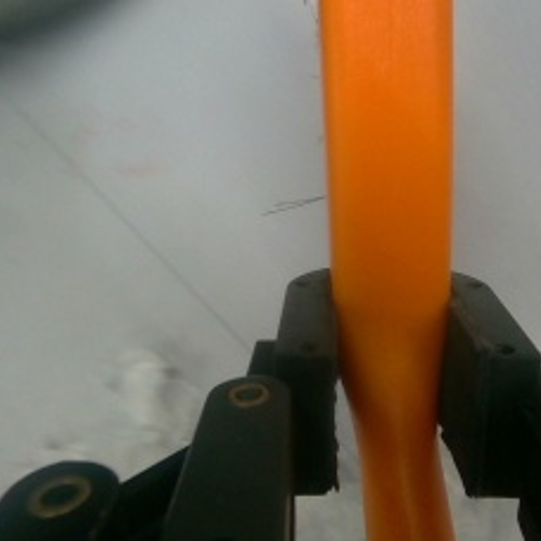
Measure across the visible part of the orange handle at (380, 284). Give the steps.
True size ≈ 2.1 cm
Endpoints: (333, 286), (450, 282)
Size in pixels = sqrt((450 - 333)^2 + (286 - 282)^2) = 117 px
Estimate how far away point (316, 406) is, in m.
0.08
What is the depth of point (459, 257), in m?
0.17
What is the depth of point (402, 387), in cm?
9.2
